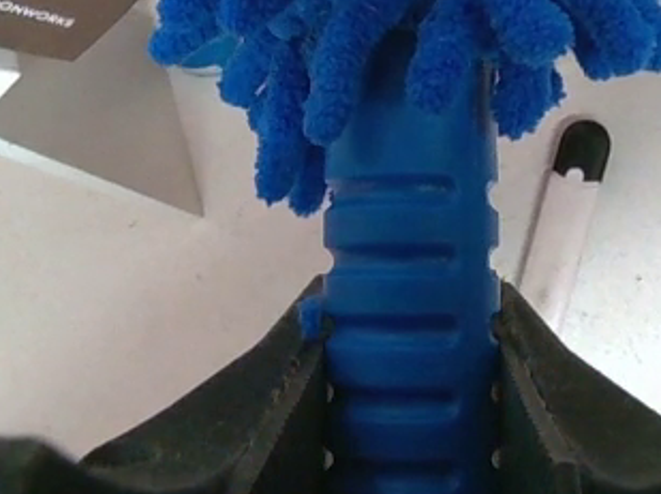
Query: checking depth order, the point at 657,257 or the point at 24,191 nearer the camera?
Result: the point at 657,257
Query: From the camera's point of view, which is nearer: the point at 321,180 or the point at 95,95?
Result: the point at 321,180
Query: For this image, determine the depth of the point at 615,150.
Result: 443 mm
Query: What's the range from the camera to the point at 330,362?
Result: 114 mm
